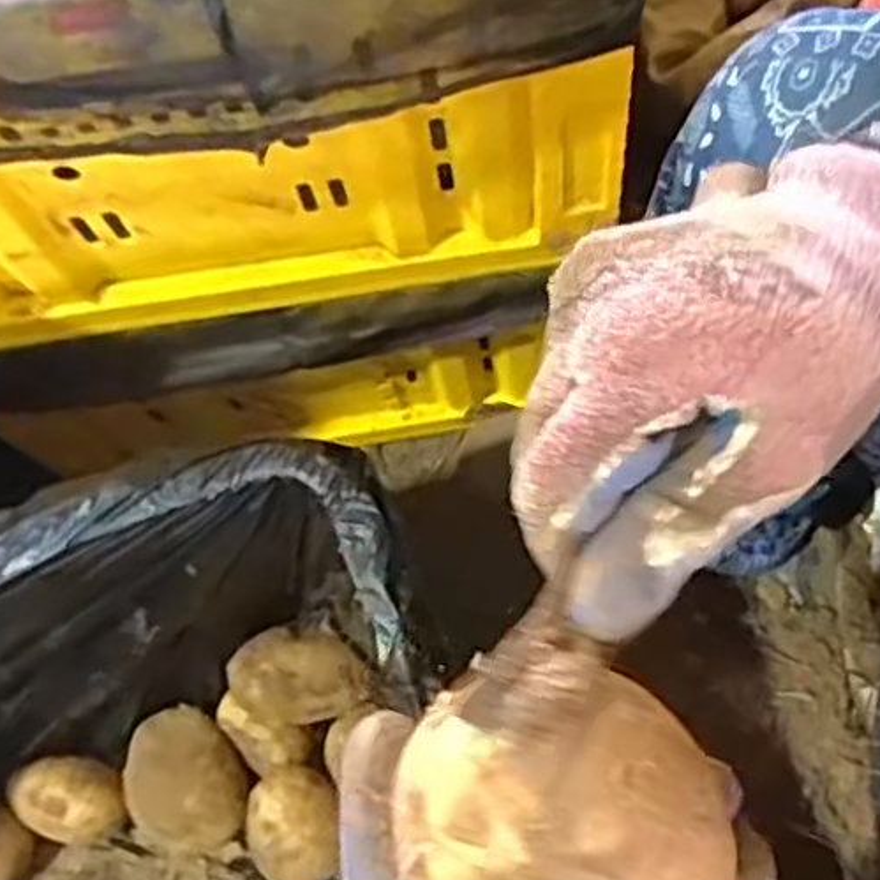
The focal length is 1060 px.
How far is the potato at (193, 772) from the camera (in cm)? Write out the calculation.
Opposite edges: (186, 705), (186, 857)
Physical size ≈ 9.6 cm
Size in pixels = 857 − 705 = 152 px
Distance from the camera = focal length × physical size / size in pixels = 1060 × 9.6 / 152 = 66.9 cm
